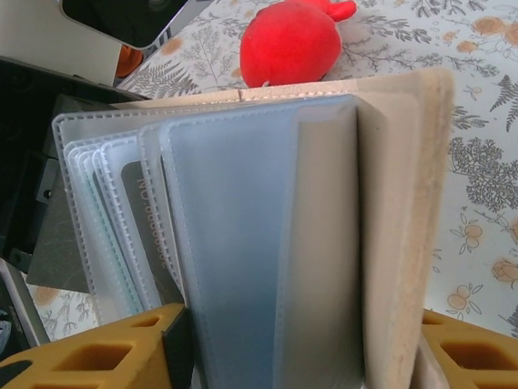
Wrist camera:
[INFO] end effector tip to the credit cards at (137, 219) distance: 4.6 centimetres.
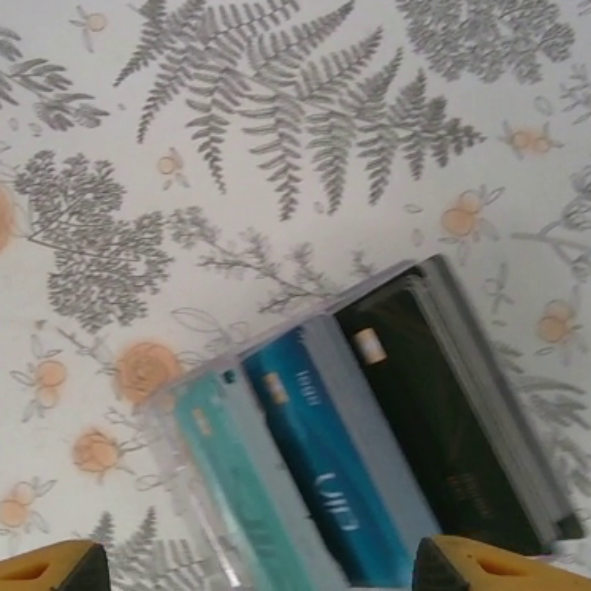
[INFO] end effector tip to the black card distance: 11.0 centimetres.
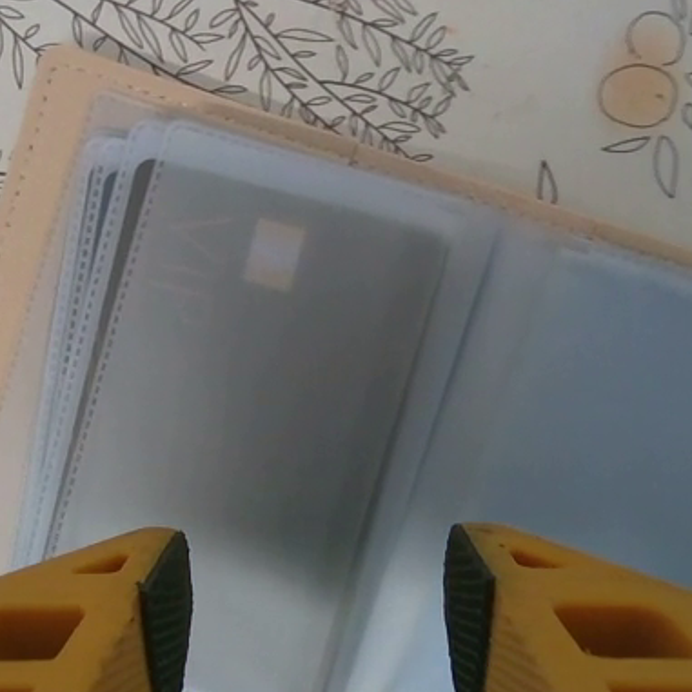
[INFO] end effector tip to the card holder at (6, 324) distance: 7.9 centimetres.
